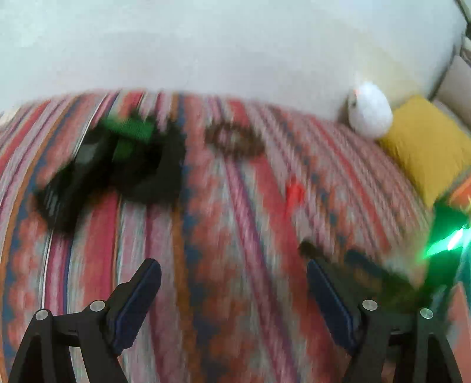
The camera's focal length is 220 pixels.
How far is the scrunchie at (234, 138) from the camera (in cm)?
37.0
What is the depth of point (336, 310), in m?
0.06
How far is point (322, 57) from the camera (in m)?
0.48
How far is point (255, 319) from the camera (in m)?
0.20
